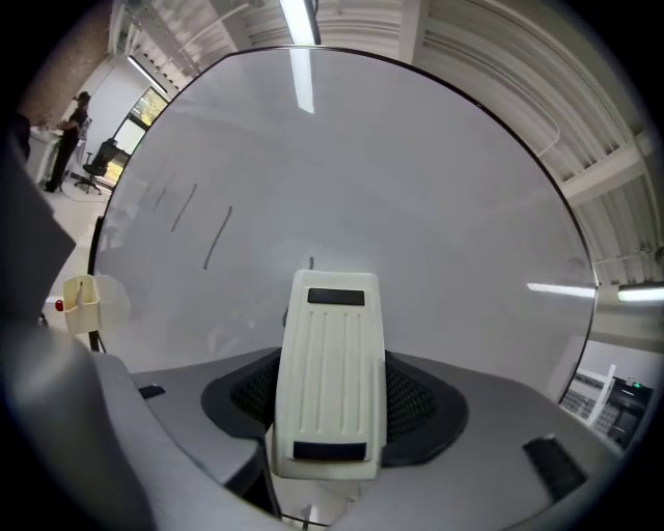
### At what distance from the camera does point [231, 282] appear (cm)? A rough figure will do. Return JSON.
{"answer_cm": 12}

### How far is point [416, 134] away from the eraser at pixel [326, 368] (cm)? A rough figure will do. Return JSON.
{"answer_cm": 22}

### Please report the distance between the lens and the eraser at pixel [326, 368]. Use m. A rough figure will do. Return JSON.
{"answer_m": 0.07}

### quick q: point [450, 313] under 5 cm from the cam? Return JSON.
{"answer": false}

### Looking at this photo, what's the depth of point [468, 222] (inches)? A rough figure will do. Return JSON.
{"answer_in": 5}

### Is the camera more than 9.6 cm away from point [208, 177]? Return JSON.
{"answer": true}

